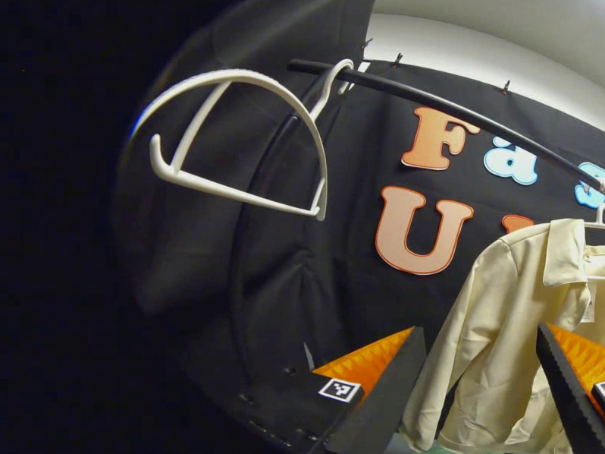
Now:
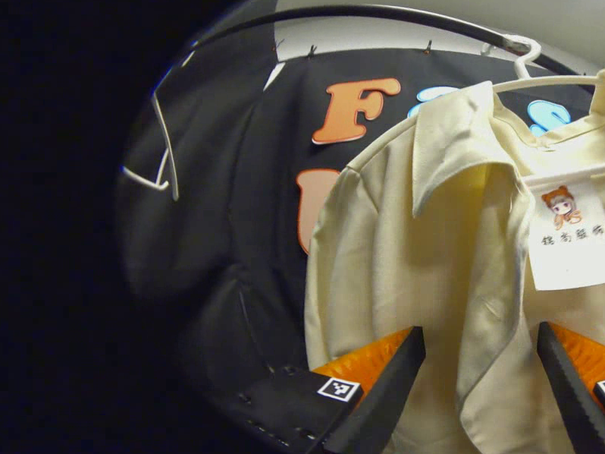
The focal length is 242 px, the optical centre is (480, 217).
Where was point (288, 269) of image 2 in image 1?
[353, 261]
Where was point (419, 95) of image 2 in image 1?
[495, 139]
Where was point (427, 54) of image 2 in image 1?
[504, 95]
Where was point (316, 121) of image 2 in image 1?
[404, 140]
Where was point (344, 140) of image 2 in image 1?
[430, 168]
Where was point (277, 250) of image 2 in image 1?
[349, 245]
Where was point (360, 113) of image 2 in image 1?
[445, 145]
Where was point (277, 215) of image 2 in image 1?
[355, 216]
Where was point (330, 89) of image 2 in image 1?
[418, 111]
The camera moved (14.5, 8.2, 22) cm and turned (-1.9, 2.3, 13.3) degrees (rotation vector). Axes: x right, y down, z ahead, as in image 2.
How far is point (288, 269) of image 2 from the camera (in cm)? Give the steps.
In image 1: (353, 261)
Lens distortion: too large to triangulate
Estimated depth ≈ 51.8 cm
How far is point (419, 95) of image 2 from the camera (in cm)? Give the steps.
In image 1: (495, 139)
Lens distortion: too large to triangulate
Estimated depth ≈ 72.0 cm
